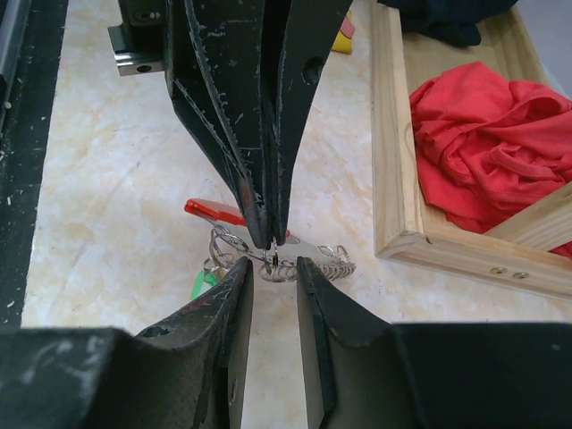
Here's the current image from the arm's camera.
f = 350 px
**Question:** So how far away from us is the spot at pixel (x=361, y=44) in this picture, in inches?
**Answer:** 18.9in.

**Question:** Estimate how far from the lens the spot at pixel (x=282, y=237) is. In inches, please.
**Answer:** 6.1in.

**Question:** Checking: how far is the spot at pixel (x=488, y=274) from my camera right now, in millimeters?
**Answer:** 318mm.

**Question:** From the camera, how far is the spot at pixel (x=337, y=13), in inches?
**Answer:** 3.9in.

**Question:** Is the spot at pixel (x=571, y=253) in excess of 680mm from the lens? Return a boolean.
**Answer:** False

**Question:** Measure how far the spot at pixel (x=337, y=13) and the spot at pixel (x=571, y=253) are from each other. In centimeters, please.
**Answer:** 32.2cm.

